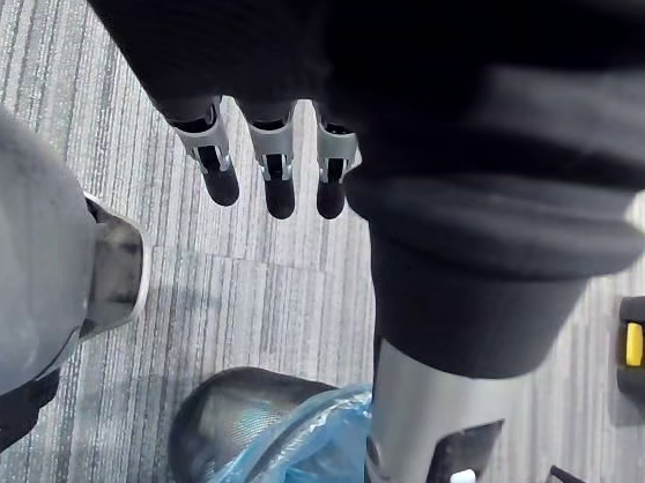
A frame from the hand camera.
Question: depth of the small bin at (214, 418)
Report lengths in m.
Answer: 0.364 m

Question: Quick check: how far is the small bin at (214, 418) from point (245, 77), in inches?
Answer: 14.7 in

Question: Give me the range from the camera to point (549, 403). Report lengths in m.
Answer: 0.790 m

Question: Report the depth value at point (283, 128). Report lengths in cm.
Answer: 13.4 cm

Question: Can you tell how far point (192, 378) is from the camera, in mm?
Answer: 417 mm

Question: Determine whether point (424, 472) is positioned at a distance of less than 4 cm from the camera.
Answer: no

